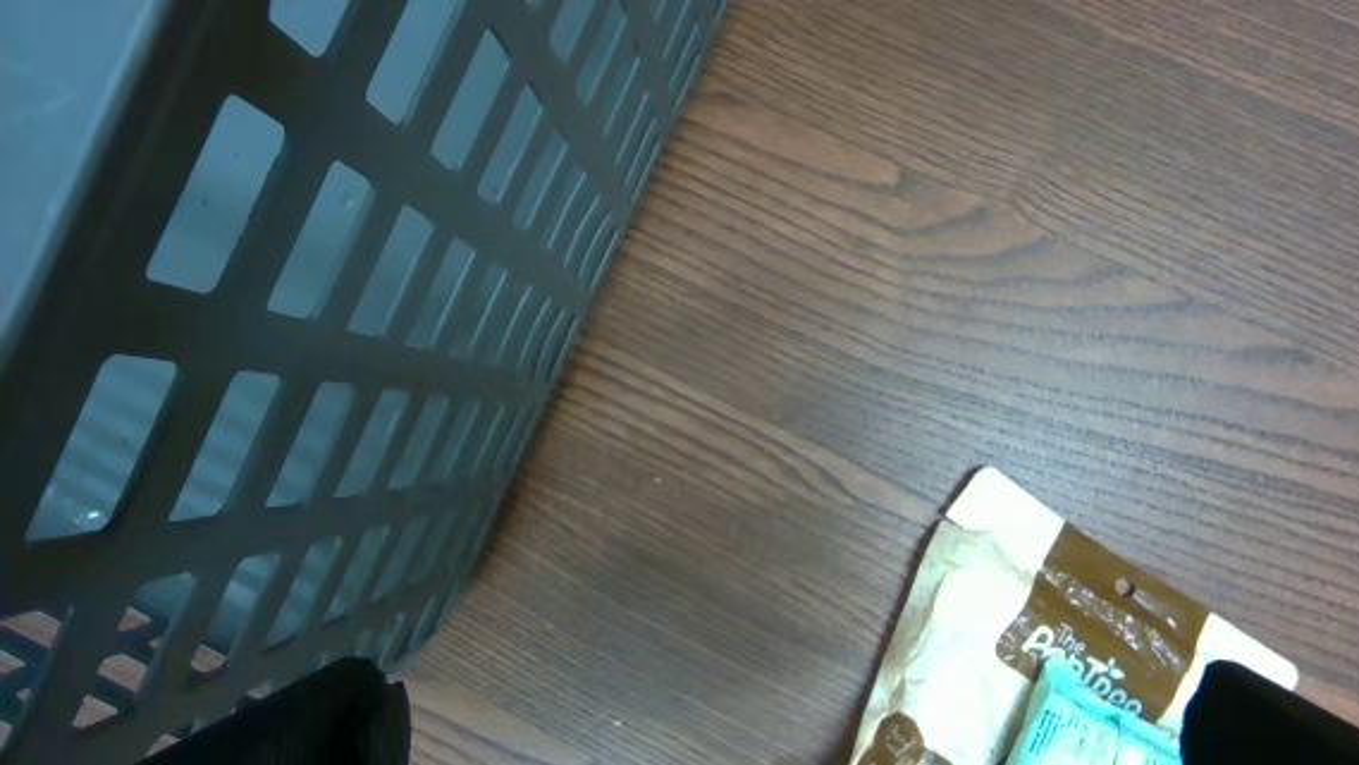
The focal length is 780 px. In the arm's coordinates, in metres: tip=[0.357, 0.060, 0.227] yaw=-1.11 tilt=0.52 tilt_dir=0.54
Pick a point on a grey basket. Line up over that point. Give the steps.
Grey basket: at (182, 582)
Going straight down, the gripper lands at: (791, 545)
Offset right in the picture: about -0.110 m
Offset up in the picture: about 0.008 m, after correcting for the viewing angle (in raw pixels, the point is below the landing spot)
Picture right, in the arm's axes = (cos(yaw), sin(yaw)) = (cos(-1.11), sin(-1.11)) = (0.445, -0.896)
Picture up, in the arm's axes = (-sin(yaw), cos(yaw)) = (0.896, 0.445)
Move = offset right * picture right + offset up * picture up = -0.110 * (0.445, -0.896) + 0.008 * (0.896, 0.445) = (-0.042, 0.102) m
Goal = tip + move = (0.357, 0.060) + (-0.042, 0.102) = (0.315, 0.162) m
Distance to move = sqrt((-0.042)^2 + 0.102^2) = 0.110 m
Lined up to begin with (within 0.02 m)? 0.110 >= 0.02, so no
